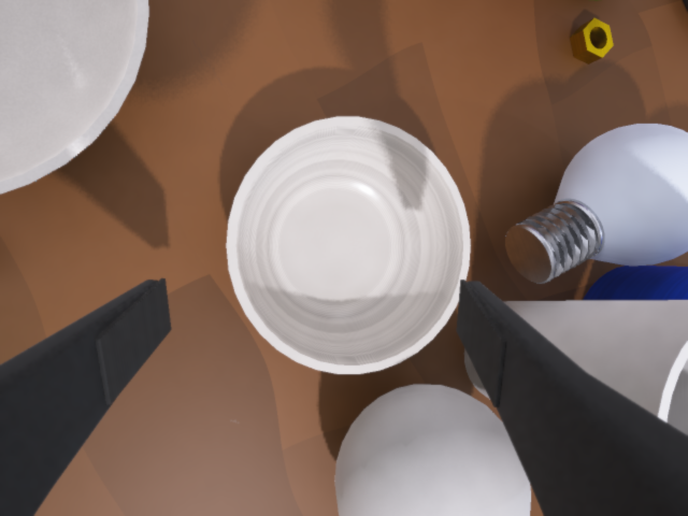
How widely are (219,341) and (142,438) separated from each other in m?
0.043

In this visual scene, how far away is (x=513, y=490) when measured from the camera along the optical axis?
14.2cm

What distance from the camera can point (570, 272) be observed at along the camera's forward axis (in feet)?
0.743

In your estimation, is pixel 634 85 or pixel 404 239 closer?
pixel 404 239

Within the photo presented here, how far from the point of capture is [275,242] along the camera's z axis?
178 millimetres

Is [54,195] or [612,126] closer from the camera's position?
[54,195]

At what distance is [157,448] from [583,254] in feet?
0.571

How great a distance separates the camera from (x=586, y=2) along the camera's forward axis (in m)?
0.228

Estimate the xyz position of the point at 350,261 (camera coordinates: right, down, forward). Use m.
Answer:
(0.003, 0.002, 0.188)

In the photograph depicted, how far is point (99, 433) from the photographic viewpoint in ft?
0.541

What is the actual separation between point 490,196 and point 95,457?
187 mm

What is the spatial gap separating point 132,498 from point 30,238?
0.097 m

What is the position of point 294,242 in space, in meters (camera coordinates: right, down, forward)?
(-0.019, -0.006, 0.181)

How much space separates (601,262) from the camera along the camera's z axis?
23.2cm

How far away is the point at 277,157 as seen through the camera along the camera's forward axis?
0.157 metres

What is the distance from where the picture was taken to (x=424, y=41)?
202 mm

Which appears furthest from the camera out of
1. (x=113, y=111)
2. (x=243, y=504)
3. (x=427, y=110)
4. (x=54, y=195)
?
(x=427, y=110)
